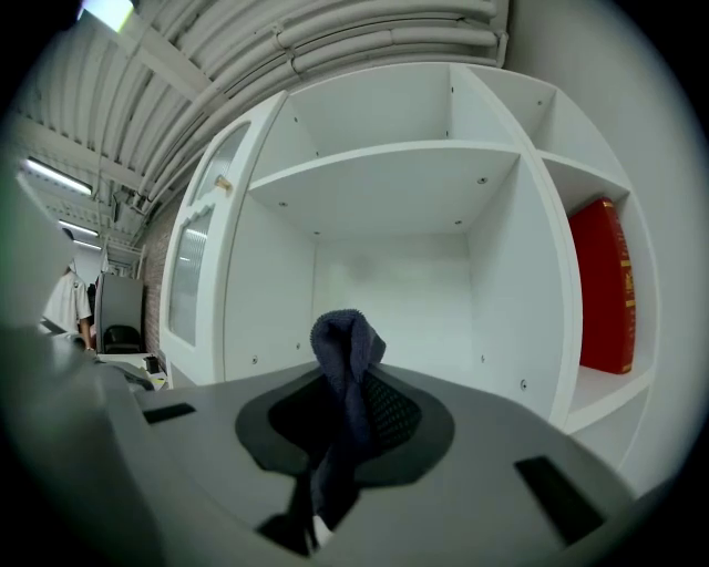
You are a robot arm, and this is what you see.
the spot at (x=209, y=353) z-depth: 18 cm
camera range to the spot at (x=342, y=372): 9 cm
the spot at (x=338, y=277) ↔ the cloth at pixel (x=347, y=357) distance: 33 cm
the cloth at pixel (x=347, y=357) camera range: 9 cm
